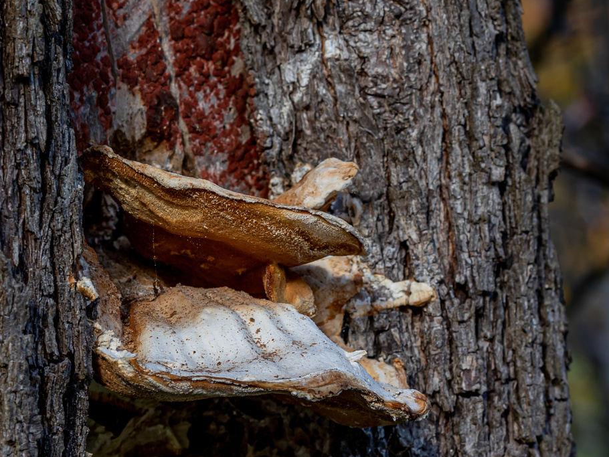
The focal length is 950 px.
Input: Find the depth of the brown shelf mushroom located at (219, 222). [cm] No need to be exact.
Output: Approximately 42 centimeters.
Input: how long the mushroom cap located at (245, 358) is? [cm] No need to be exact.
Output: Approximately 14 centimeters.
Input: Estimate how far the mushroom cap located at (245, 358) lies from the brown shelf mushroom located at (219, 222) in the physical scene. [cm] No need to be exact.
Output: Approximately 6 centimeters.
Input: From this vantage point, how far off is the mushroom cap located at (245, 358)? [cm] No need to be exact.
Output: Approximately 40 centimeters.
Input: Measure the brown shelf mushroom located at (219, 222) for me, longest side. [cm] No need to be exact.
Output: Approximately 13 centimeters.
